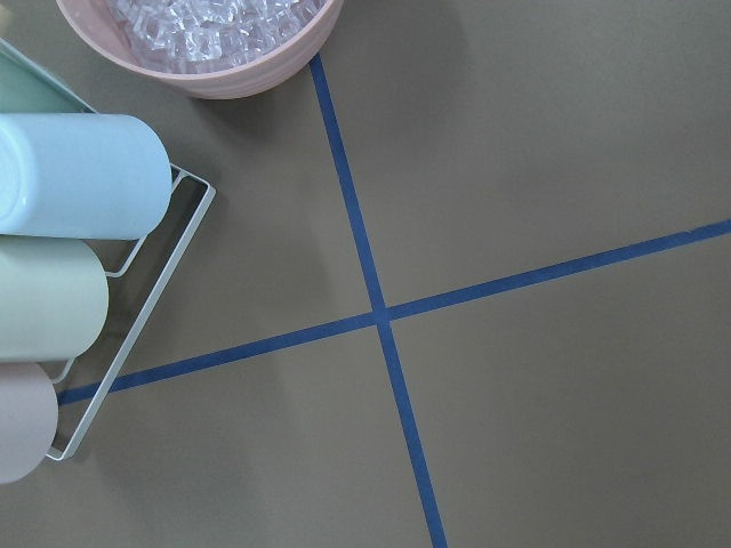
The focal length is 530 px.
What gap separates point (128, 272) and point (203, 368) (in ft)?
0.305

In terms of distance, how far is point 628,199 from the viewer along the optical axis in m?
0.395

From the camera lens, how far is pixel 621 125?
1.318ft

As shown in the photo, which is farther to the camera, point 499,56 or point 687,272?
point 499,56

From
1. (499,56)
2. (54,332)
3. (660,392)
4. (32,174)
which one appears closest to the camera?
(32,174)

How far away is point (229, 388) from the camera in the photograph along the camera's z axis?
0.389m

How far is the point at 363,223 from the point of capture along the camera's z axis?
1.315ft

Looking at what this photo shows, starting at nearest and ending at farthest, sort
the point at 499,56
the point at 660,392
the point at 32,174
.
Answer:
the point at 32,174 → the point at 660,392 → the point at 499,56

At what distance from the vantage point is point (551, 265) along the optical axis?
391 millimetres

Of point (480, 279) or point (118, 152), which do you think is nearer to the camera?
point (118, 152)

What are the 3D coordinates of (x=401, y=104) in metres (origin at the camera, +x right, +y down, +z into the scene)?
(0.027, -0.134, 0.411)

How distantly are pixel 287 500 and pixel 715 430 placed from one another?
0.306 metres

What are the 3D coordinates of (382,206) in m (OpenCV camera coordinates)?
(0.012, -0.054, 0.402)

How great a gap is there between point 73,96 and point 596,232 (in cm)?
35.7

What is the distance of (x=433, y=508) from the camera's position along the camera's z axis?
0.373m

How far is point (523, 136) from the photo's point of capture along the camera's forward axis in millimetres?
404

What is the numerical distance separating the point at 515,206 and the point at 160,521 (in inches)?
13.61

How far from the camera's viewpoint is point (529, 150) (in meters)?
0.402

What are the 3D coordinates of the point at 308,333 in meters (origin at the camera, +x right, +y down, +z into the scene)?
(-0.042, 0.042, 0.392)

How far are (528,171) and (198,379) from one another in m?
0.290

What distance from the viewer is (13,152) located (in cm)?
25.2

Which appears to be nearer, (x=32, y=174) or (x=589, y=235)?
(x=32, y=174)

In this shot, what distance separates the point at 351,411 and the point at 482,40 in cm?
30.1
